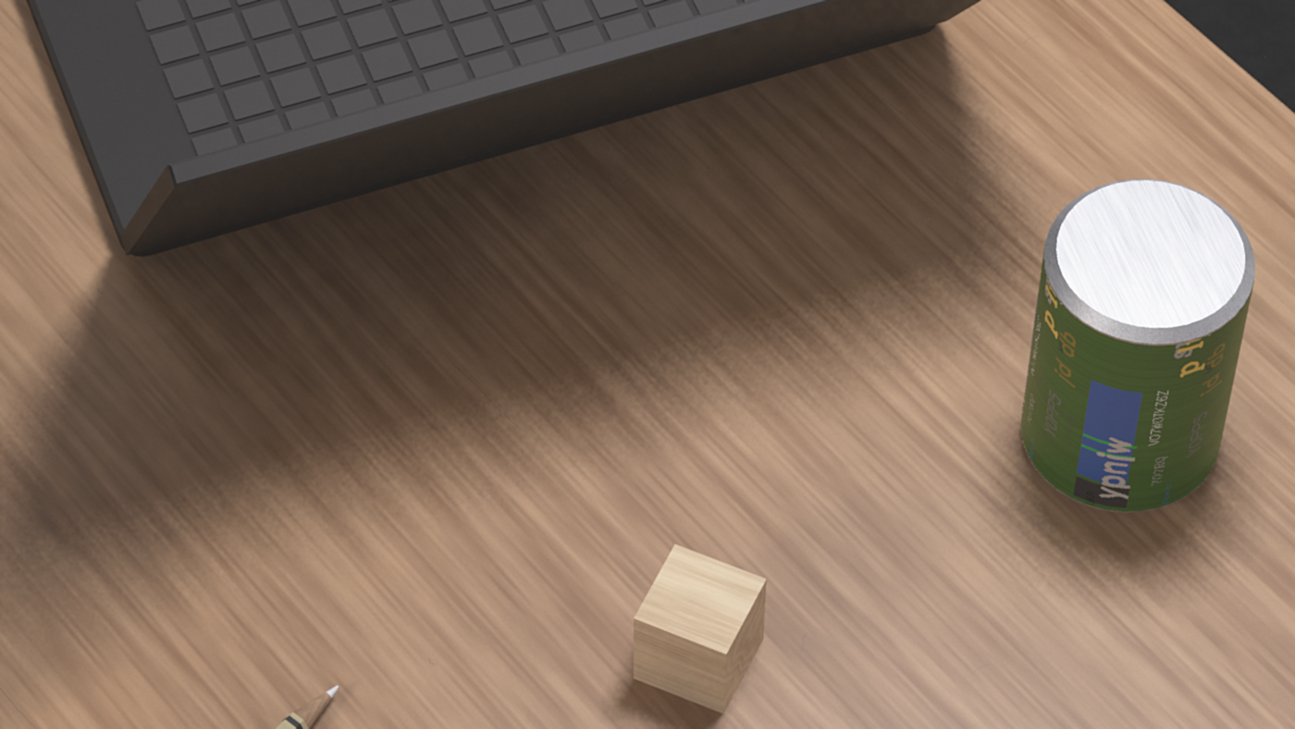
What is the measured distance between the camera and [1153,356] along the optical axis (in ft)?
4.56

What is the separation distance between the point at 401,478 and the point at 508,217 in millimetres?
129

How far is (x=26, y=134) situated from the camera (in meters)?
1.58

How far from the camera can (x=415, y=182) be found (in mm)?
1564

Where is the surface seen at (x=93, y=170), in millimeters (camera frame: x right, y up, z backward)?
(-215, 75, -1557)

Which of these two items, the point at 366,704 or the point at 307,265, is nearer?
the point at 366,704

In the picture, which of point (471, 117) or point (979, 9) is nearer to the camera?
point (471, 117)

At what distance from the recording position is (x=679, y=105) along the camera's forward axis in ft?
5.21

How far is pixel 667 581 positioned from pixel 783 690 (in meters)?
0.06

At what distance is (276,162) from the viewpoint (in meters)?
1.35

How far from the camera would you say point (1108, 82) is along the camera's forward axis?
5.239 feet

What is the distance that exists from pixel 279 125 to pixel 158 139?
0.155 ft

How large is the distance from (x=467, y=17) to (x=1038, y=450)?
11.95 inches

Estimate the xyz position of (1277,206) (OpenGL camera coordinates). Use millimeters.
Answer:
(245, 61, -1559)

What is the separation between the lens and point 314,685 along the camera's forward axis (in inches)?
56.09

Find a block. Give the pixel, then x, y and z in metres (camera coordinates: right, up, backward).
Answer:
[698, 628], at (0.018, -0.092, -1.394)

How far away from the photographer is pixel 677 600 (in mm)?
1401

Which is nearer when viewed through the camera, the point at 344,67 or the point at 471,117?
the point at 471,117
